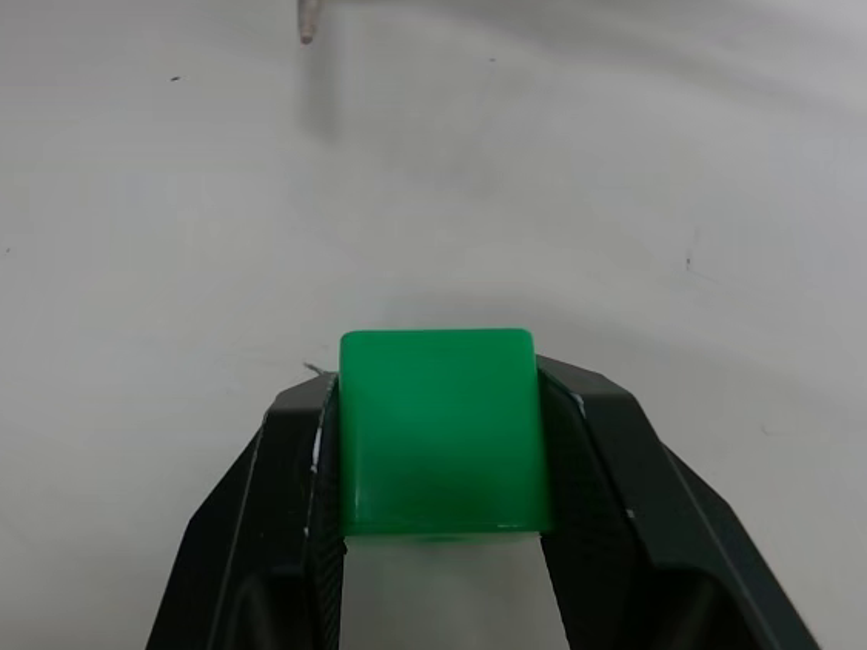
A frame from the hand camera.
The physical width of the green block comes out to 0.026 m.
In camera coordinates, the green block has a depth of 0.080 m.
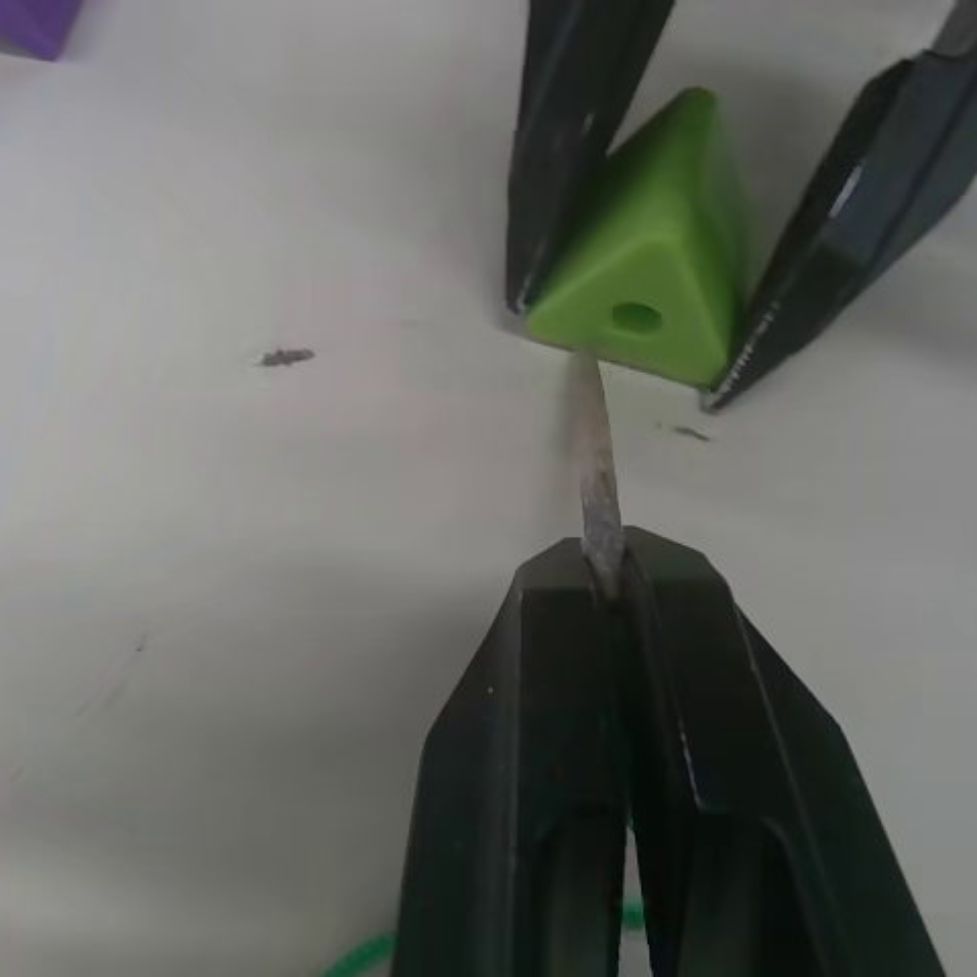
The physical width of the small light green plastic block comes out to 0.025 m.
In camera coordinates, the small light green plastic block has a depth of 0.110 m.
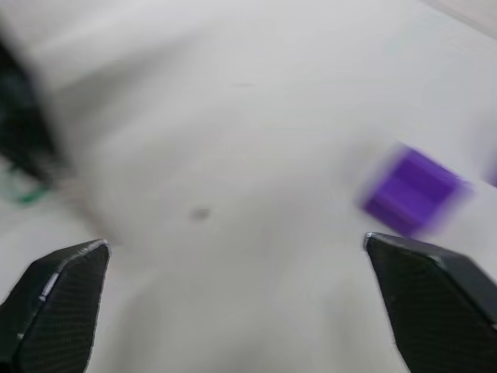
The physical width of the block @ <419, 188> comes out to 0.027 m.
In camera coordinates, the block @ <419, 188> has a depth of 0.158 m.
